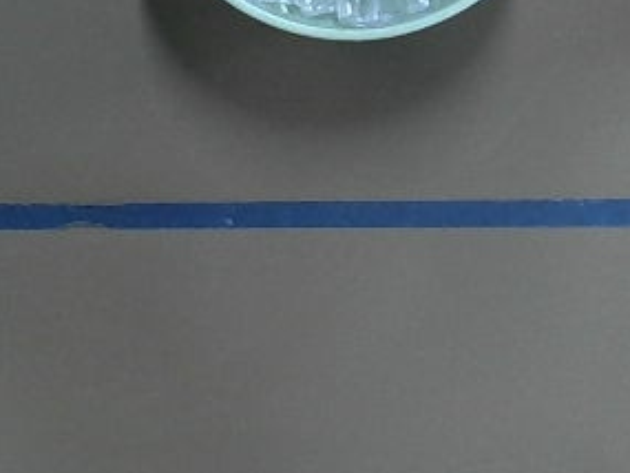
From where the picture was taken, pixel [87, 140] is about 37 cm away.
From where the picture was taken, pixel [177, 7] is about 37 cm away.
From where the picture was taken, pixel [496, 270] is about 39 cm away.
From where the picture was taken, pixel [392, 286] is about 39 cm away.
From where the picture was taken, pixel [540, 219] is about 39 cm away.
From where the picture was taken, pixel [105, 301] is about 38 cm away.
